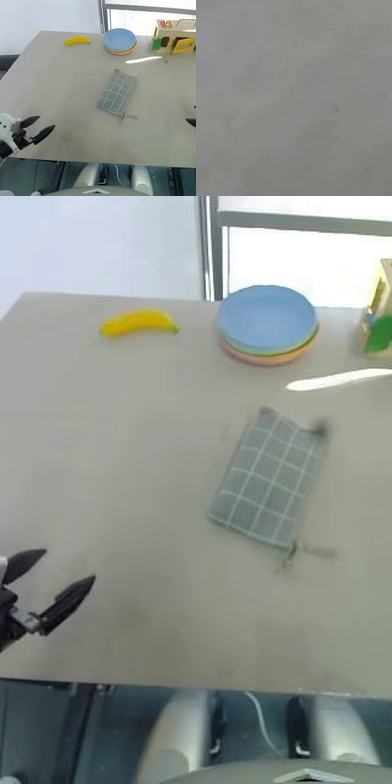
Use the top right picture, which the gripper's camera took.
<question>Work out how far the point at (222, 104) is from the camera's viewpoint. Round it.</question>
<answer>Roughly 20 centimeters</answer>
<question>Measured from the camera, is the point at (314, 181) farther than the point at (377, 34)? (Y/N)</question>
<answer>N</answer>
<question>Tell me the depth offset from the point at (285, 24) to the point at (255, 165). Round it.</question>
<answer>Roughly -6 centimeters</answer>
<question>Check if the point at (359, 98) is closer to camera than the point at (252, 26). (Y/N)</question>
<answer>Y</answer>
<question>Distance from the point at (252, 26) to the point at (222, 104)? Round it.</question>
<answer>Roughly 6 centimeters</answer>
